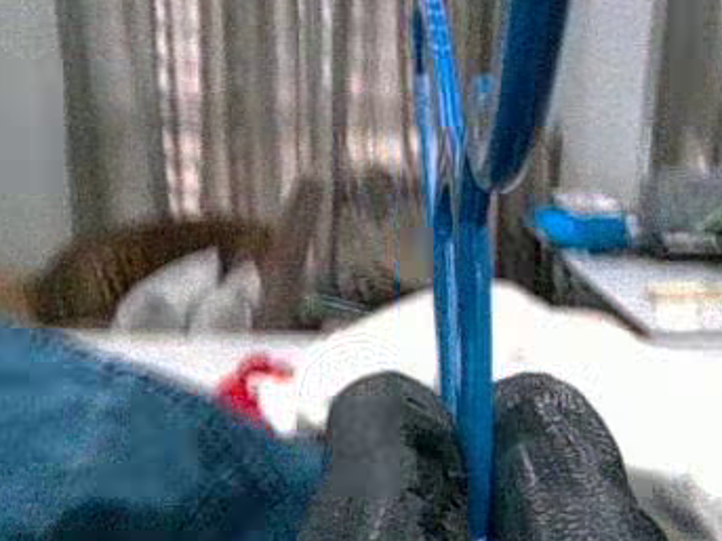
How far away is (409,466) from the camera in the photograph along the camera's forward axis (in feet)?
0.234

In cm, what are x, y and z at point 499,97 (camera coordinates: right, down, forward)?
(1.0, -1.2, 6.0)

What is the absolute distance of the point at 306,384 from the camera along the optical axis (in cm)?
63.3

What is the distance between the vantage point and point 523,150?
6.5 centimetres

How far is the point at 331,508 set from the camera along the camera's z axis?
0.069m

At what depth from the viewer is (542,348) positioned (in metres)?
0.610

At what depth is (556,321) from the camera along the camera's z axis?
67.0cm

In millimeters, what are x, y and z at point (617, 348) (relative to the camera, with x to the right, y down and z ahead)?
(189, 57, 614)

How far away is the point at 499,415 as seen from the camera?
84 millimetres

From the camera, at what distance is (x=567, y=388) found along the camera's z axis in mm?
86

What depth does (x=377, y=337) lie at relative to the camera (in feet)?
2.258
